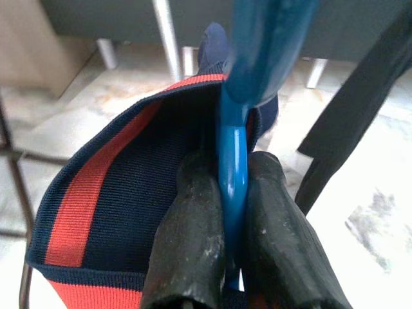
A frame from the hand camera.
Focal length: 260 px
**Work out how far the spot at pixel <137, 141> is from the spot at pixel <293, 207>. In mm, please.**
64 millimeters

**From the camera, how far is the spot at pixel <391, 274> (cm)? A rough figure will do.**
76 centimeters

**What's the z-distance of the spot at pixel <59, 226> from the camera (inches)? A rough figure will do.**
4 inches

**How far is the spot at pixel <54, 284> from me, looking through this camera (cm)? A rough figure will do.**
8 centimeters

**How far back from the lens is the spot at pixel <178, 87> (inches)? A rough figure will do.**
3 inches

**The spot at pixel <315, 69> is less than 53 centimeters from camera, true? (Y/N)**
N

